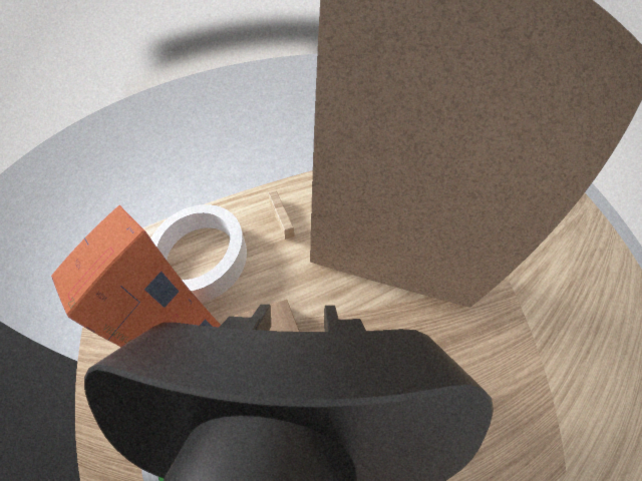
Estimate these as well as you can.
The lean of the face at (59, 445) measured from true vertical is 0 degrees.
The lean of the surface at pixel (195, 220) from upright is 0 degrees.
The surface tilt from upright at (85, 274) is 90 degrees.
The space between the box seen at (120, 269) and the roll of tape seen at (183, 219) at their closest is 1.0cm.
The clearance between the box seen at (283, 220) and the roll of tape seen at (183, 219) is 3.9cm.
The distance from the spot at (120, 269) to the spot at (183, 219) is 16.9cm.
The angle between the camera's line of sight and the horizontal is 53 degrees.
